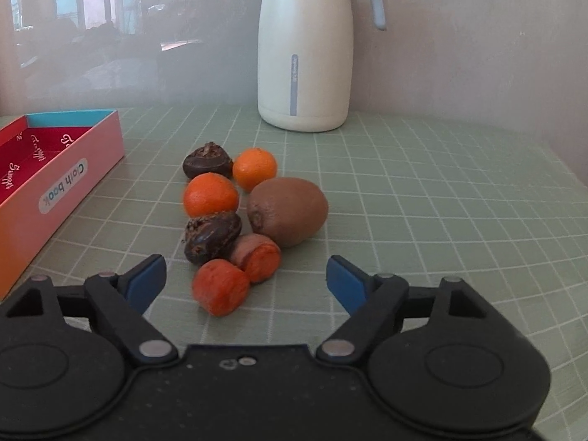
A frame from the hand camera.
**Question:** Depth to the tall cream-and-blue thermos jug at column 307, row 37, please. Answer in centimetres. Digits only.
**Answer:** 32.6

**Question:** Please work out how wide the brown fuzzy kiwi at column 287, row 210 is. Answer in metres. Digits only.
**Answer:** 0.055

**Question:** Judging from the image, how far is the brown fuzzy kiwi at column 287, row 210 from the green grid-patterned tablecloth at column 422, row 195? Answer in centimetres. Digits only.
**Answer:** 16.1

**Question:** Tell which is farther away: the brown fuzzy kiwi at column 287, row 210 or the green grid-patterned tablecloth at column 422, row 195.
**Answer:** green grid-patterned tablecloth

